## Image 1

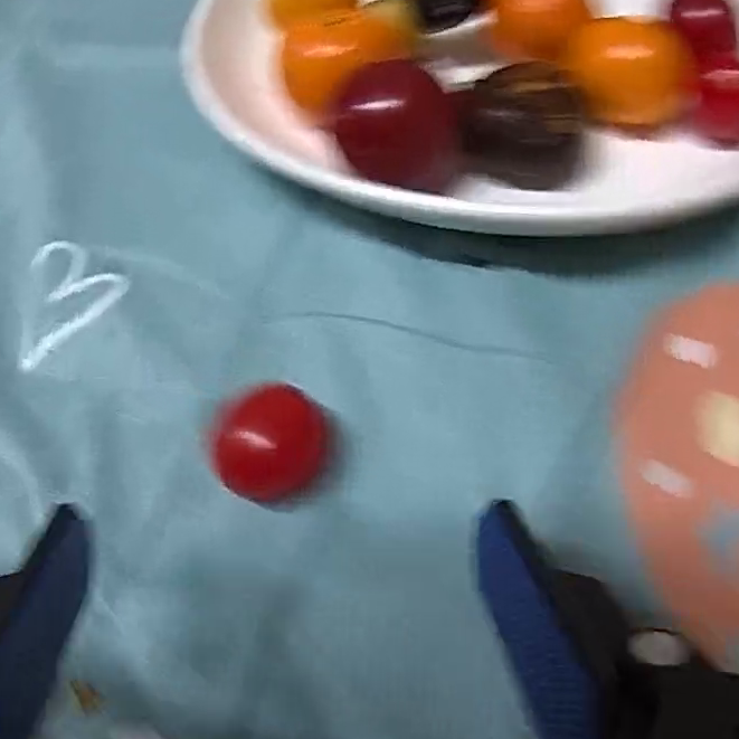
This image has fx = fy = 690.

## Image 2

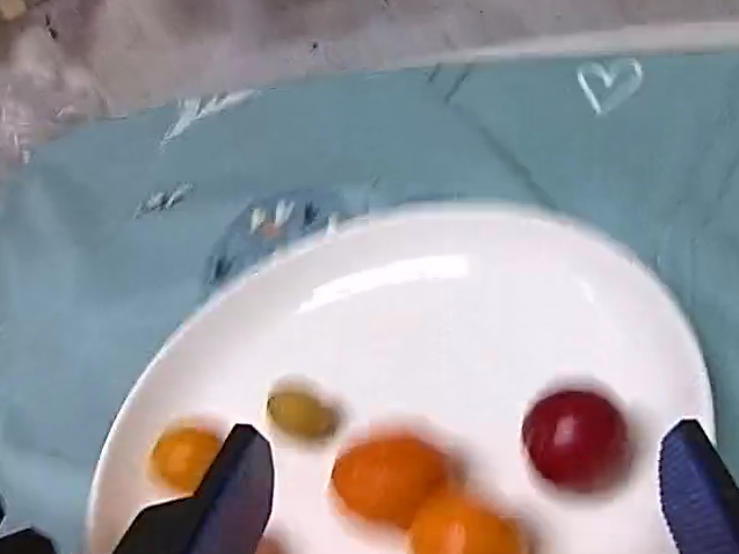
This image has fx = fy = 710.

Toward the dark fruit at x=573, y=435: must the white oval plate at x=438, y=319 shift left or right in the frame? right
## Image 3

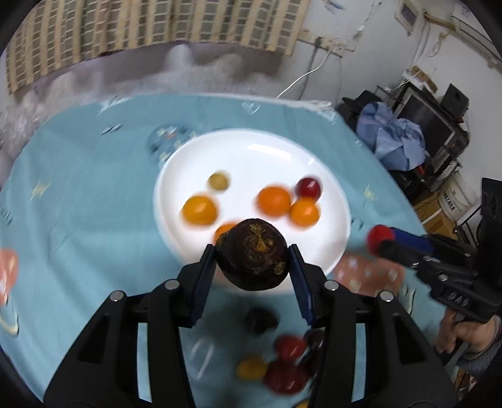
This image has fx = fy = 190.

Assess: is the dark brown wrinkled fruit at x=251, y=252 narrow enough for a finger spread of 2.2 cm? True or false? false
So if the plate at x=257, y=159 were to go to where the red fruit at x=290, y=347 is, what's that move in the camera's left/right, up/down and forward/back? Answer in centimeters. right by 2.8; down by 20.6; back by 16.2
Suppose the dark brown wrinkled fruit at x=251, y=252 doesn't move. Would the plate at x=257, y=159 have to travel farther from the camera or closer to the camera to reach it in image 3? closer
